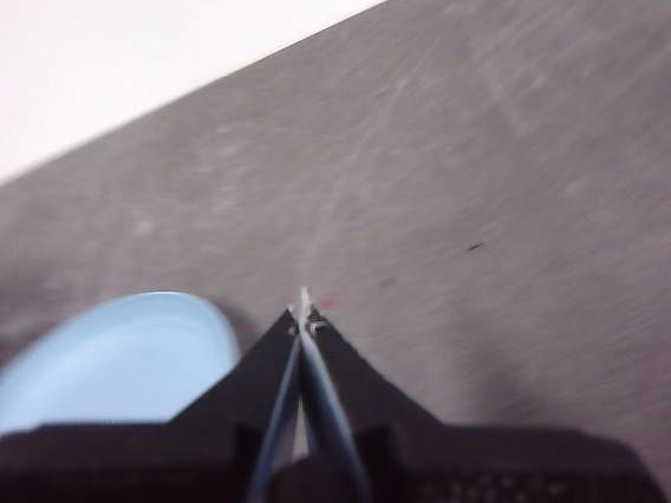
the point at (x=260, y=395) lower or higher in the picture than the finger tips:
lower
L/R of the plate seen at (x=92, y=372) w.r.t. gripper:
left
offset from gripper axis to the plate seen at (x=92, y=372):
133 millimetres left and 143 millimetres down
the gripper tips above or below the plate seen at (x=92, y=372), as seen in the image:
above
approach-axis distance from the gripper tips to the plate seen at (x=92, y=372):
168 millimetres
